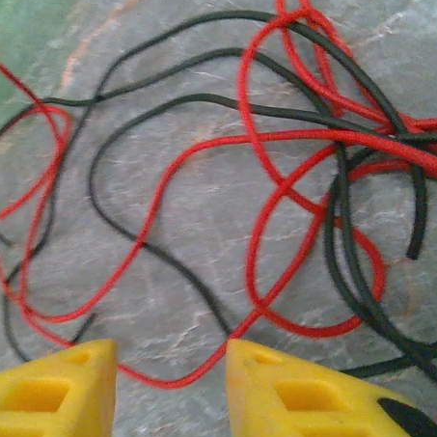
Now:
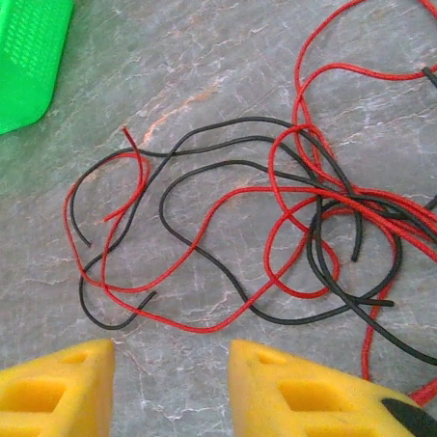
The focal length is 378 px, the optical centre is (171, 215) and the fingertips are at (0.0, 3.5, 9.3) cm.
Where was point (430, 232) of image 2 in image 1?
out of view
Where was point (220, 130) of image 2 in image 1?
[163, 50]
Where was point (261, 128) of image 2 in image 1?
[227, 35]
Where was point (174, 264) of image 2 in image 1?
[118, 270]
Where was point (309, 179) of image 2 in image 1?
[316, 114]
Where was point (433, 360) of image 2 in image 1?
out of view
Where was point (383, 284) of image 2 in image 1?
out of view
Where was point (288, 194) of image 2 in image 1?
[282, 144]
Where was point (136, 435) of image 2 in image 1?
out of view
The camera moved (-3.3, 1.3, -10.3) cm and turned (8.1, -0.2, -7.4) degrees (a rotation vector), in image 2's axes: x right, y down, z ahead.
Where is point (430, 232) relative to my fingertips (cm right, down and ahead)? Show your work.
Match in image 1: out of view, so can't triangulate
Depth by eye ~ 18.8 cm
Right of the camera = (x - centre x) * depth / focal length = (430 - 171) * 18.8 / 378 = 12.9 cm
Down from the camera = (y - centre y) * depth / focal length = (232 - 215) * 18.8 / 378 = 0.8 cm
From the fingertips = (right, down, depth) - fingertips = (12.9, 0.8, 18.8) - (0.0, 3.5, 9.3) = (12.9, -2.7, 9.5) cm
Between the fingers? no
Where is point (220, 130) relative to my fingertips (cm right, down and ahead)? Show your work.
Match in image 1: (163, 50)
Lens distortion: small
Without the rotation = (163, 50) rotated by (-8.1, 0.2, 7.4) degrees = (182, 111)
Parallax in x = 182 - 220 = -38 px
Pixels from centre = 182 - 171 = 11 px
Depth = (focal length * move right - pixels from centre * move ahead) / parallax = (378 * (-3.3) - 11 * (-10.3)) / (-38) = (-1247.4 - (-113.3)) / (-38) = -1134.1 / (-38) = 29.8 cm
Right of the camera = (x - centre x) * depth / focal length = (220 - 171) * 29.8 / 378 = 3.9 cm
Down from the camera = (y - centre y) * depth / focal length = (130 - 215) * 29.8 / 378 = -6.7 cm
From the fingertips = (right, down, depth) - fingertips = (3.9, -6.7, 29.8) - (0.0, 3.5, 9.3) = (3.9, -10.2, 20.5) cm
Between the fingers? no
